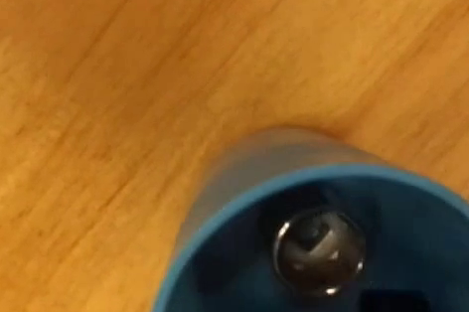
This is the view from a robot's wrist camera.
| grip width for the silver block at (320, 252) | 0.03 m |
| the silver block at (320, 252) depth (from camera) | 0.21 m |
